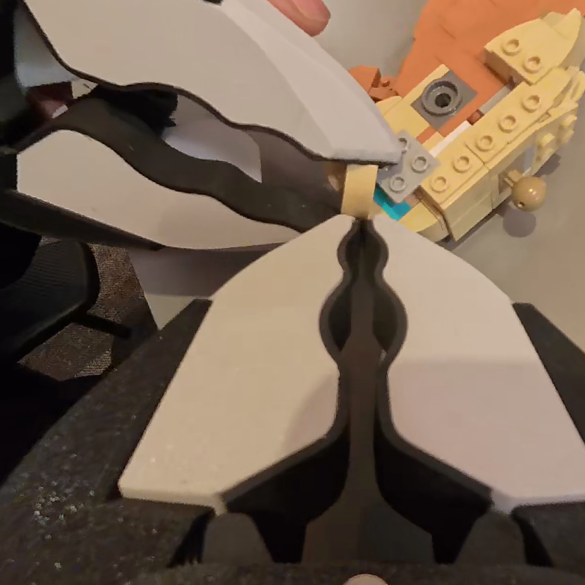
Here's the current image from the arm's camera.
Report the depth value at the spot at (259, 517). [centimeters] 7
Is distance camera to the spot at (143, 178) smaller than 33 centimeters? yes
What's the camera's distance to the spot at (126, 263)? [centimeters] 143
